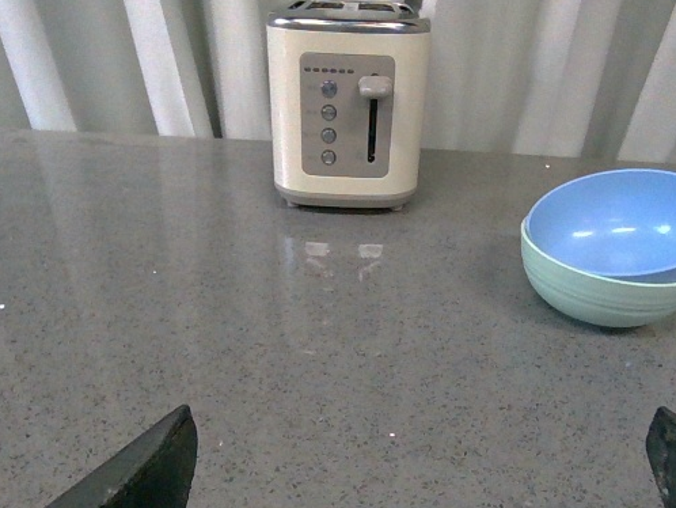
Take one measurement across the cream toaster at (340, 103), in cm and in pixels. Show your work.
Real size ~ 14.1 cm
Edges: (272, 101), (422, 106)
Size in the image = sqrt((422 - 272)**2 + (106 - 101)**2) = 150 px
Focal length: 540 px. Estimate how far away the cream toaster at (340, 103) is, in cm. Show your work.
Depth = focal length * real size / size in the image = 540 * 14.1 / 150 = 50.8 cm
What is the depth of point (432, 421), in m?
0.313
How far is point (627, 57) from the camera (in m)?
0.724
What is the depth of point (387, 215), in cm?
57.8
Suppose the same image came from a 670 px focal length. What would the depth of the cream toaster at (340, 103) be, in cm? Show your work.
Depth = focal length * real size / size in the image = 670 * 14.1 / 150 = 63.0 cm
